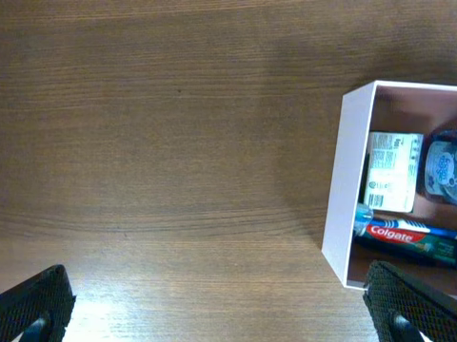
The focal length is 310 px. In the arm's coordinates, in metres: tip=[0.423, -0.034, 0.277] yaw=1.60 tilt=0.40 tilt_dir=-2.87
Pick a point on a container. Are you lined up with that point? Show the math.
Container: at (342, 180)
Where the gripper would land: (245, 183)
Error right in the image ≈ 0.102 m
Error up in the image ≈ 0.009 m
Image right, in the arm's axes = (cos(yaw), sin(yaw)) = (cos(1.60), sin(1.60)) = (-0.029, 1.000)
Image up, in the arm's axes = (-sin(yaw), cos(yaw)) = (-1.000, -0.029)
Move = error right × image right + error up × image up = 0.102 × (-0.029, 1.000) + 0.009 × (-1.000, -0.029) = (-0.012, 0.102) m
Goal = tip + move = (0.423, -0.034) + (-0.012, 0.102) = (0.411, 0.068) m
Distance to move = √((-0.012)² + 0.102²) = 0.103 m
Lined up (within 0.02 m)? 0.103 ≥ 0.02, so no
